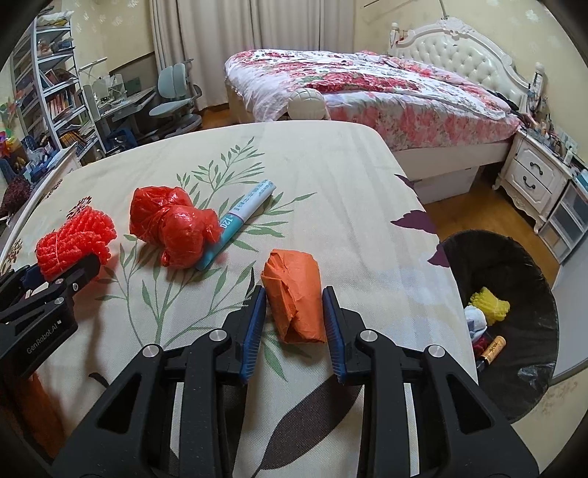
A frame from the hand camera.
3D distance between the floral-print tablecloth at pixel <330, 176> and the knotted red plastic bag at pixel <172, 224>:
5.9 inches
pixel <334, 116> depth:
20.9 inches
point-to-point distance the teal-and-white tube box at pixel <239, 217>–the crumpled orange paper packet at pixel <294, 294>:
3.4 inches
